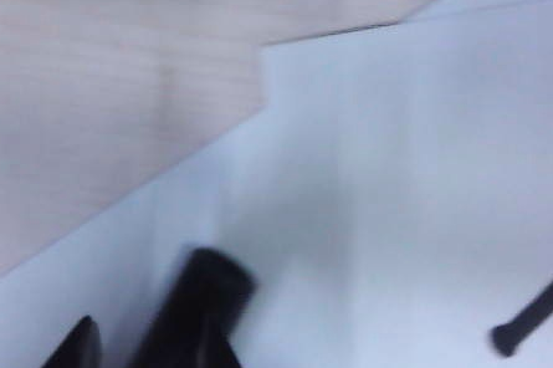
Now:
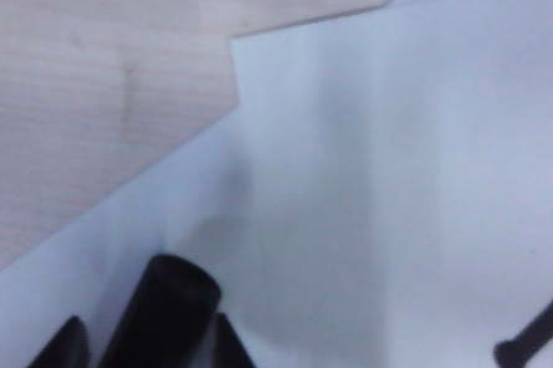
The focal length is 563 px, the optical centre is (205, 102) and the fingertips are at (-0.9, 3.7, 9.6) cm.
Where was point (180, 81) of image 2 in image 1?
[214, 83]
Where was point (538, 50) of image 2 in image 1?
[543, 65]
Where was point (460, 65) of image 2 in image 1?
[472, 75]
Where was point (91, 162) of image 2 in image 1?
[127, 155]
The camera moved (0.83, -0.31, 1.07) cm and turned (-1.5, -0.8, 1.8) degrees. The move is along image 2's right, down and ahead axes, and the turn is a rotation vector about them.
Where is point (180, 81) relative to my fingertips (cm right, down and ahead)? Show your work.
Same point in image 1: (214, 83)
Lens distortion: small
Corrected for the turn = (214, 83) rotated by (1.5, 0.8, -1.8) degrees = (221, 68)
Parallax in x = 221 - 180 = 41 px
Pixels from centre = 221 - 205 = 16 px
Depth = (focal length * move right - pixels from centre * move ahead) / parallax = (563 * 0.83 - 16 * 1.07) / 41 = (467.29 - 17.12) / 41 = 450.17 / 41 = 11.0 cm
Right of the camera = (x - centre x) * depth / focal length = (180 - 205) * 11.0 / 563 = -0.5 cm
Down from the camera = (y - centre y) * depth / focal length = (81 - 102) * 11.0 / 563 = -0.4 cm
From the fingertips = (right, down, depth) - fingertips = (-0.5, -0.4, 11.0) - (-0.9, 3.7, 9.6) = (0.4, -4.1, 1.4) cm
Is that point where the fingertips would close? no
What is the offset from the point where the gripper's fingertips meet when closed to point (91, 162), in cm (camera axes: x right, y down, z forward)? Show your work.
Same point in image 1: (127, 155)
Lens distortion: small
Corrected for the turn = (127, 155) rotated by (1.5, 0.8, -1.8) degrees = (137, 142)
Parallax in x = 137 - 91 = 46 px
Pixels from centre = 137 - 205 = -68 px
Depth = (focal length * move right - pixels from centre * move ahead) / parallax = (563 * 0.83 - (-68) * 1.07) / 46 = (467.29 - (-72.76)) / 46 = 540.05 / 46 = 11.7 cm
Right of the camera = (x - centre x) * depth / focal length = (91 - 205) * 11.7 / 563 = -2.4 cm
Down from the camera = (y - centre y) * depth / focal length = (162 - 102) * 11.7 / 563 = 1.2 cm
From the fingertips = (right, down, depth) - fingertips = (-2.4, 1.2, 11.7) - (-0.9, 3.7, 9.6) = (-1.5, -2.5, 2.1) cm
Is that point where the fingertips would close? no
